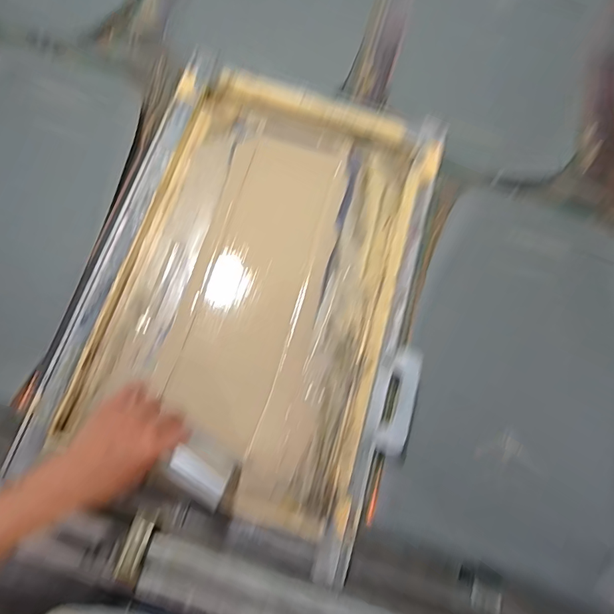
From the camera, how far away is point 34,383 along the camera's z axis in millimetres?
533

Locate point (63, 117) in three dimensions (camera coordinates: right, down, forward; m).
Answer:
(-0.435, -0.338, 0.713)

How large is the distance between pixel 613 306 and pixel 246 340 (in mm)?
521

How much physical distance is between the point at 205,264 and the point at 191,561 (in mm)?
373

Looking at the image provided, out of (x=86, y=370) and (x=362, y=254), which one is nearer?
(x=86, y=370)

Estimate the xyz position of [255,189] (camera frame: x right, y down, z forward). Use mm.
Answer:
(-81, -186, 653)

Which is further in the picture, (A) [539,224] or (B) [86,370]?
(A) [539,224]

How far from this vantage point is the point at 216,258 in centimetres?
62.0

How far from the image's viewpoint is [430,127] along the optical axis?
68.2cm

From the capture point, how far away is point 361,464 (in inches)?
22.06

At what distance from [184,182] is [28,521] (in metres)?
0.466

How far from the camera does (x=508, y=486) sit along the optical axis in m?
0.624

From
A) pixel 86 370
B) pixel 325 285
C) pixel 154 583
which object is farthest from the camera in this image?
pixel 325 285

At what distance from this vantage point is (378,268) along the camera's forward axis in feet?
2.109

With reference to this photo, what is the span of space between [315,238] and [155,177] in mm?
253

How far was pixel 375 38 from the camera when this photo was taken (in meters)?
0.743

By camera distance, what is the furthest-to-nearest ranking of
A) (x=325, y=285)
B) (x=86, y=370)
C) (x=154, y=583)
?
1. (x=325, y=285)
2. (x=86, y=370)
3. (x=154, y=583)

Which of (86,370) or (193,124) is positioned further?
(193,124)

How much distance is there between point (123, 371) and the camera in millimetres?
564

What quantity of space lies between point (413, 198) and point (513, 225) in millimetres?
166

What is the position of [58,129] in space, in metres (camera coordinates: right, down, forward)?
(-0.445, -0.318, 0.717)

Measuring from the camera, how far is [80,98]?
0.715 metres

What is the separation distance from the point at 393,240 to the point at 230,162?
0.921 ft
